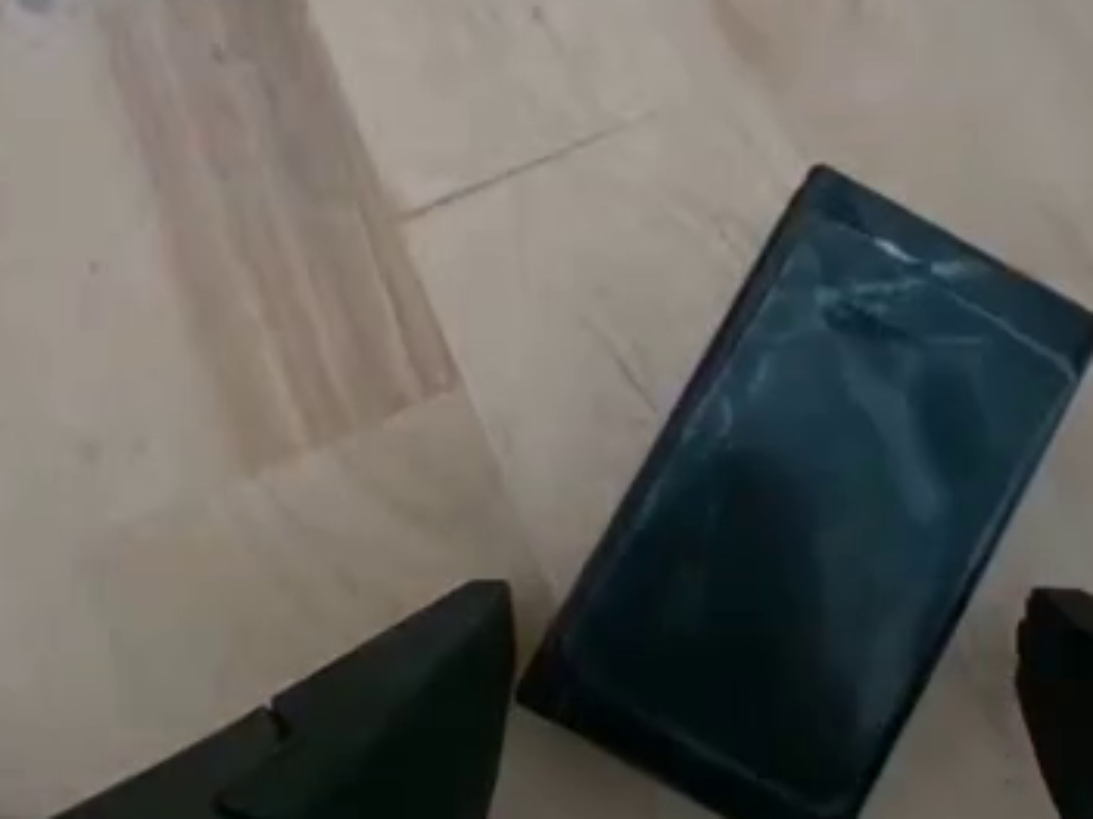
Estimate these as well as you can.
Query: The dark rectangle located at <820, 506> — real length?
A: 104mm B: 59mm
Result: B: 59mm
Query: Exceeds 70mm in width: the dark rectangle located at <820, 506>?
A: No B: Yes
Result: A: No
